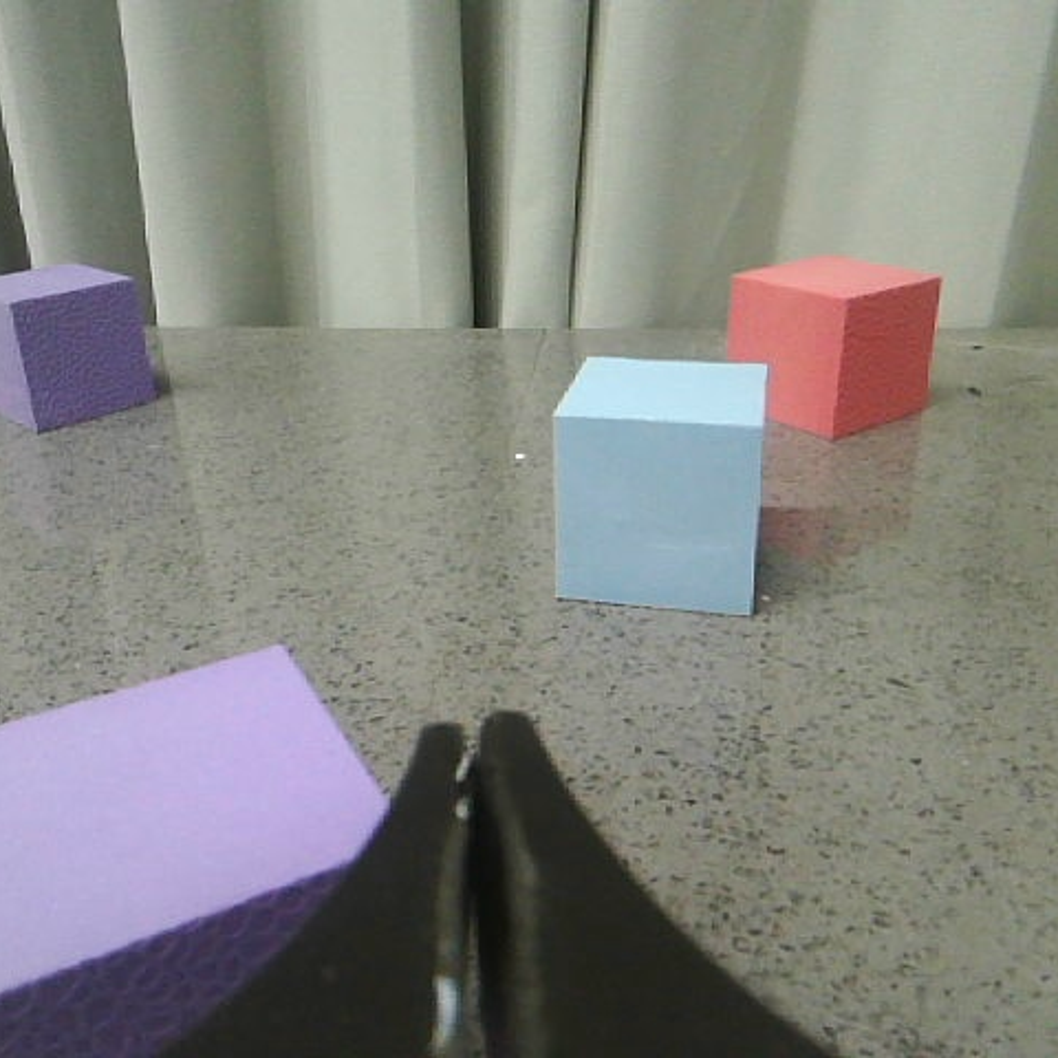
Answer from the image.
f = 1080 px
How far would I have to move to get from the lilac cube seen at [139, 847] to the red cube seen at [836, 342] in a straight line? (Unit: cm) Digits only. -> 35.9
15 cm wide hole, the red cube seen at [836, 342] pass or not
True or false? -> True.
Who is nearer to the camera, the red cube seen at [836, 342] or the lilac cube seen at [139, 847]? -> lilac cube
